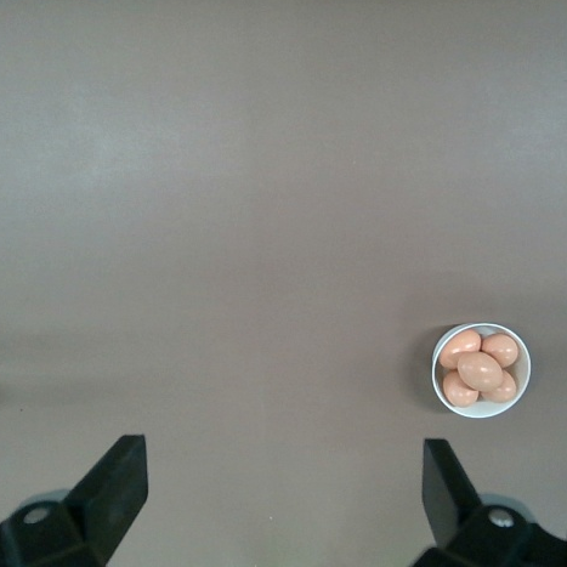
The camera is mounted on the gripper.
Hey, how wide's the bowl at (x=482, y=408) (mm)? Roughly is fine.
In reality, the bowl at (x=482, y=408) is 115 millimetres wide.
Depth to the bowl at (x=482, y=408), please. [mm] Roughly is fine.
In this image, the depth of the bowl at (x=482, y=408) is roughly 569 millimetres.
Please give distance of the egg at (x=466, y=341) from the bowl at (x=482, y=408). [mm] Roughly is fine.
In the real scene, the egg at (x=466, y=341) and the bowl at (x=482, y=408) are separated by 87 millimetres, point to point.
